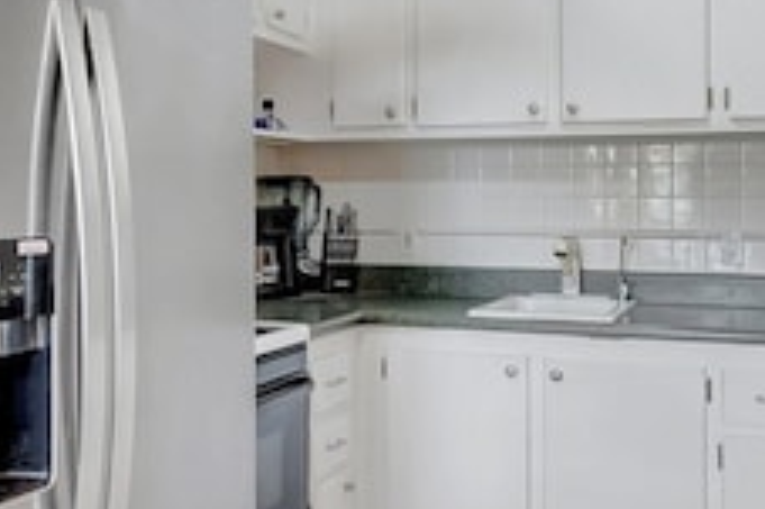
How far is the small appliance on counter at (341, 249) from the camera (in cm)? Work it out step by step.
Endpoints: (344, 204), (337, 292)
Real size: about 33.5 cm
Size in the image = sqrt((344 - 337)^2 + (292 - 204)^2) = 88 px
Focal length: about 970 px
Distance = focal length * real size / size in the image = 970 * 33.5 / 88 = 369.3 cm
